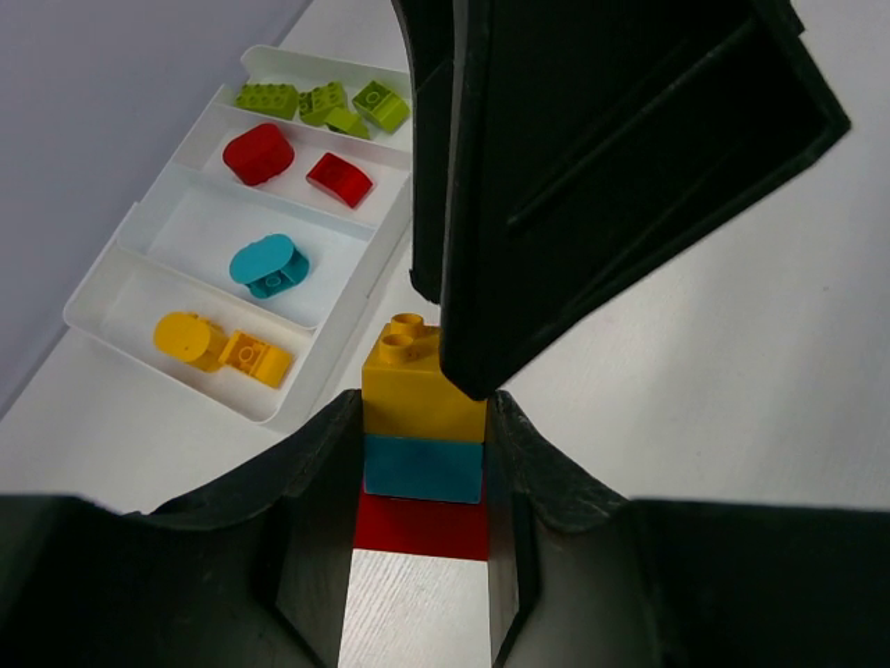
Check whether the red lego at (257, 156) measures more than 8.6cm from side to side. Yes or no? No.
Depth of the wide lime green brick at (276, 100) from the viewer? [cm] Approximately 55.8cm.
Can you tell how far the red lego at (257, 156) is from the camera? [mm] Approximately 521mm.
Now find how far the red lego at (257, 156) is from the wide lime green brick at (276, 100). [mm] Approximately 80mm.
